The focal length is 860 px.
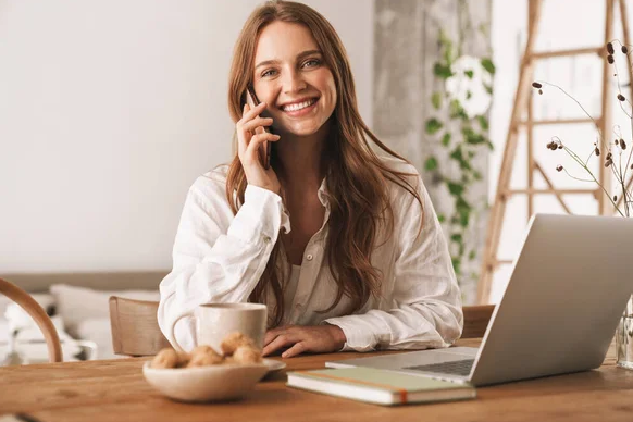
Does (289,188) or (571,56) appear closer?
(289,188)

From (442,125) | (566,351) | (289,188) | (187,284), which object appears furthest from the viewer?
(442,125)

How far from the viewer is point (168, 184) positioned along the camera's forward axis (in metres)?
4.39

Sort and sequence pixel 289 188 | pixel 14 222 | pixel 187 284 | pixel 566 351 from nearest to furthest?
1. pixel 566 351
2. pixel 187 284
3. pixel 289 188
4. pixel 14 222

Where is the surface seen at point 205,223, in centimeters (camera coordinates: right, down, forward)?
(-24, 3, 185)

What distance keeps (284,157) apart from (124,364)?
84cm

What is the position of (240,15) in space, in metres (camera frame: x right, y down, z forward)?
(-0.40, -1.03, 4.56)

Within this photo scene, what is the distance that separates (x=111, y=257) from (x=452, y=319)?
9.01 feet

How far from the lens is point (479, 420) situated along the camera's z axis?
39.0 inches

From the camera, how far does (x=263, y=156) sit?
1889mm

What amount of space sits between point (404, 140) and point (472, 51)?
736 mm

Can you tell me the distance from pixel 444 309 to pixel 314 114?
0.52 m

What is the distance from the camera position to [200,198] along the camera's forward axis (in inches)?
74.5

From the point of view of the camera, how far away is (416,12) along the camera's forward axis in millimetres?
4994

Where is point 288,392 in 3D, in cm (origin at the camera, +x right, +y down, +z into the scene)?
(-4, 24, 113)

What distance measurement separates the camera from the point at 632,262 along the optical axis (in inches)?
52.9

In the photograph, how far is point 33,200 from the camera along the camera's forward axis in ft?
13.4

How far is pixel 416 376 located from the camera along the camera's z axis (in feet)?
3.84

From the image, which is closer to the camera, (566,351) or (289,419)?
(289,419)

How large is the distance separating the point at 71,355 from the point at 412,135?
2603mm

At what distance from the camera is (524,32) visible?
551 centimetres

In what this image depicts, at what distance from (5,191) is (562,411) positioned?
3.45 m

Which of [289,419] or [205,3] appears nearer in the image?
[289,419]
